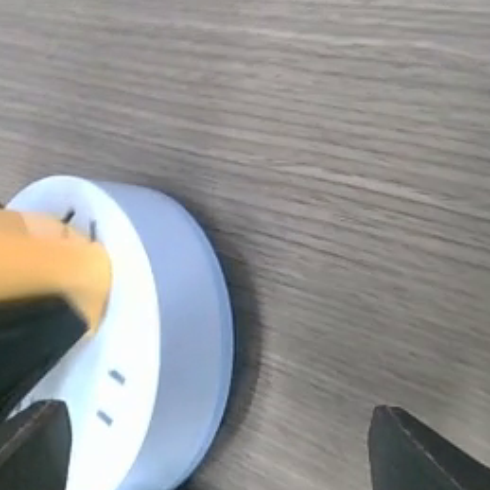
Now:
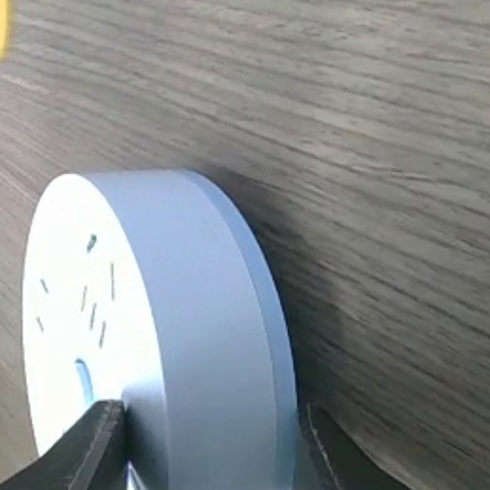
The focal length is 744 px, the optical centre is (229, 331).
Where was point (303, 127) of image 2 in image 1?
[202, 139]
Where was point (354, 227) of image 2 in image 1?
[240, 200]
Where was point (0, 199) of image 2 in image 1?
out of view
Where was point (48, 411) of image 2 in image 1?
out of view
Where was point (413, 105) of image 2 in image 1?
[279, 119]
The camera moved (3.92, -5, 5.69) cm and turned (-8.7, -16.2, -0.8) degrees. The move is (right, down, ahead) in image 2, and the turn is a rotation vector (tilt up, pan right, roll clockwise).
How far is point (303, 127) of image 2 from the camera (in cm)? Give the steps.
Same point in image 1: (202, 139)
Lens distortion: small
Without the rotation = (202, 139) rotated by (8.7, 16.2, 0.8) degrees = (425, 5)
Shift in x = 425 - 303 = 122 px
Pixels from centre = 425 - 229 = 196 px
Depth = (focal length * move right - pixels from centre * move ahead) / shift = (744 * 3.92 - 196 * 5.69) / 122 = (2916.48 - 1115.24) / 122 = 1801.24 / 122 = 14.8 cm
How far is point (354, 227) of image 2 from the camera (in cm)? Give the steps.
Same point in image 1: (240, 200)
Lens distortion: small
Without the rotation = (240, 200) rotated by (8.7, 16.2, 0.8) degrees = (465, 71)
Shift in y = 71 - 227 = -156 px
Pixels from centre = 71 - 331 = -260 px
Depth = (focal length * move down - pixels from centre * move ahead) / shift = (744 * (-5) - (-260) * 5.69) / (-156) = (-3720 - (-1479.4)) / (-156) = -2240.6 / (-156) = 14.4 cm
